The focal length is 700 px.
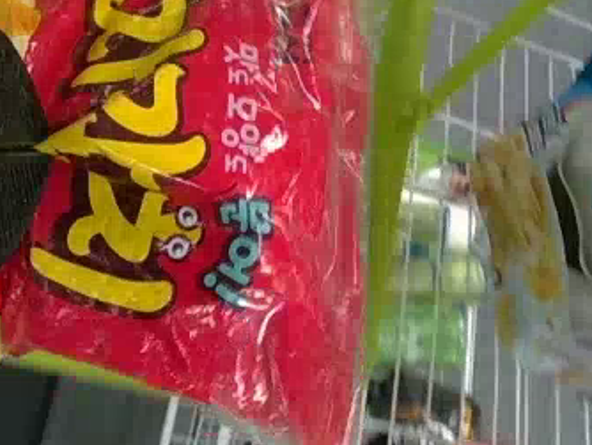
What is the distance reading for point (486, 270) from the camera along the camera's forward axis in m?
0.518

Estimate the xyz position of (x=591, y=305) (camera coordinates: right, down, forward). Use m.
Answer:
(0.175, 0.049, 0.425)

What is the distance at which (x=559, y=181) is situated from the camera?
0.447 m

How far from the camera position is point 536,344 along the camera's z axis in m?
0.463

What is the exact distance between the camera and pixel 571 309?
435 mm

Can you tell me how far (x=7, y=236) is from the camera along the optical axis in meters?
0.159

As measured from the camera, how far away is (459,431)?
27.56 inches

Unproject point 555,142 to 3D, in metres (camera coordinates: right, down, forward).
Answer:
(0.169, -0.052, 0.454)

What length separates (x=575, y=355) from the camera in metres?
0.451

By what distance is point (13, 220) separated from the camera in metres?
0.161

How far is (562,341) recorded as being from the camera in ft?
1.454
